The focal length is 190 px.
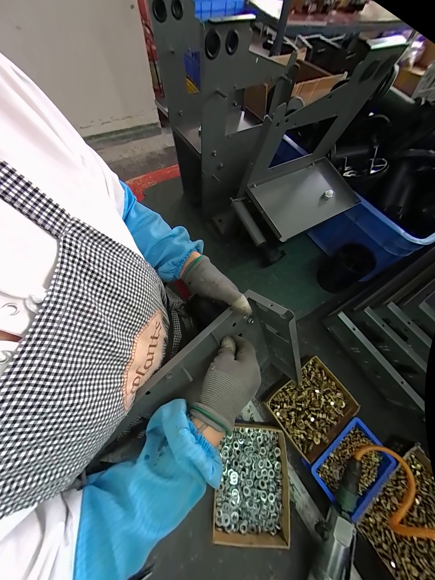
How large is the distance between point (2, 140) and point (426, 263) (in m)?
0.774

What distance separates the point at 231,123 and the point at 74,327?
2.164 feet

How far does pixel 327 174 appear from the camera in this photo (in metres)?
0.472

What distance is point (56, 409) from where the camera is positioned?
0.141 metres

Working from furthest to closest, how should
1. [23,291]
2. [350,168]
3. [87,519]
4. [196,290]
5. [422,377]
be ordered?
1. [350,168]
2. [422,377]
3. [196,290]
4. [87,519]
5. [23,291]

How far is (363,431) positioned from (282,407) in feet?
0.556

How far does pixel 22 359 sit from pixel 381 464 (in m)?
0.604

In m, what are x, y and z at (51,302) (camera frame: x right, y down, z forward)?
(-0.123, 0.009, 0.138)

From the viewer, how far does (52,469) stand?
0.150 metres

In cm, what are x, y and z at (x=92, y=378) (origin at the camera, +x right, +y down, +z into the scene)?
(-11.3, 8.1, 16.8)

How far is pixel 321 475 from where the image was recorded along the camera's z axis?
368 mm

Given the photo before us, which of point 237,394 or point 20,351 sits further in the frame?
point 237,394

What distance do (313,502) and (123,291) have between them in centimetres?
55.9

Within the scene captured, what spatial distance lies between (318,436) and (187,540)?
314 mm

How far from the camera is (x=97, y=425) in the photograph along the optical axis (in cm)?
17.0

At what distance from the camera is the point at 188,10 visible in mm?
403

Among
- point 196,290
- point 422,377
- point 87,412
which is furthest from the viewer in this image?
point 422,377

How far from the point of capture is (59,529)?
176 millimetres

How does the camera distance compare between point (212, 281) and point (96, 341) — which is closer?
point (96, 341)

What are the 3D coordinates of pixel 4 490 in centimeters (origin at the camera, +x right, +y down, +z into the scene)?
(-14.6, 13.8, 12.8)

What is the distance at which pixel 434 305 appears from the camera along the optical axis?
339 mm

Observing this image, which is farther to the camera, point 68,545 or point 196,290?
point 196,290

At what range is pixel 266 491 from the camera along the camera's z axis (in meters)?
0.363
